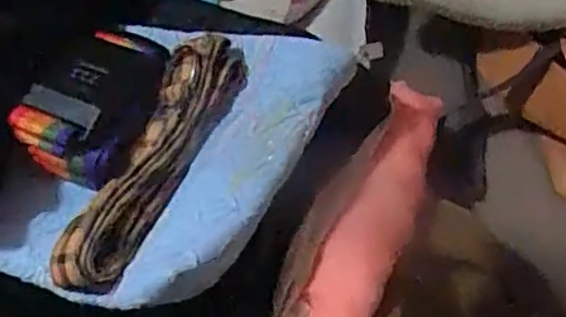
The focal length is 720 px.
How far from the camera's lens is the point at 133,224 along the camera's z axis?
1.362ft

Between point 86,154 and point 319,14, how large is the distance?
24.7 cm

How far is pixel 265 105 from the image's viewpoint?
1.443 feet

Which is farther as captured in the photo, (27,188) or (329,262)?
(27,188)

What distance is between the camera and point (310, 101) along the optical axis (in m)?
0.433

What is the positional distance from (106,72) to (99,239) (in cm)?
12.3

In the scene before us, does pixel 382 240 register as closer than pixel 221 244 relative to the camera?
No

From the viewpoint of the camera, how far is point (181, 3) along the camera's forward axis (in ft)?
1.865

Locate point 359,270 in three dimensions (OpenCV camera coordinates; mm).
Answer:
(45, 67, 428)

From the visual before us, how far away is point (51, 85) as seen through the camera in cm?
46.0

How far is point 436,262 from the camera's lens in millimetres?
457

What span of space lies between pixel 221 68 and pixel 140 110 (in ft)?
0.193

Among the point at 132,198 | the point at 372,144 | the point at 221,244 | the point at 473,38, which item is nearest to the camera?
the point at 221,244

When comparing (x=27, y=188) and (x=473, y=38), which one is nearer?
(x=27, y=188)

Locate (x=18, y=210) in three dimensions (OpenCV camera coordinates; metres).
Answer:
(-0.178, 0.035, 0.485)

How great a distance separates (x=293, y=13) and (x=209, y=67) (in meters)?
0.156

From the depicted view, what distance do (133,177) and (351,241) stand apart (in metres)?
0.137

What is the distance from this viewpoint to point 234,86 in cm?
46.3

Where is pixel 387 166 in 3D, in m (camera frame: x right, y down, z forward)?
(0.068, 0.005, 0.471)

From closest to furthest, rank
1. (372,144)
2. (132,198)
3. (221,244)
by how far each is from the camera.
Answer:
(221,244) < (132,198) < (372,144)

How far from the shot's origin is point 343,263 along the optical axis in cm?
42.8

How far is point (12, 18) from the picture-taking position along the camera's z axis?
584mm

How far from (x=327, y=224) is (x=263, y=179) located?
6.3 cm
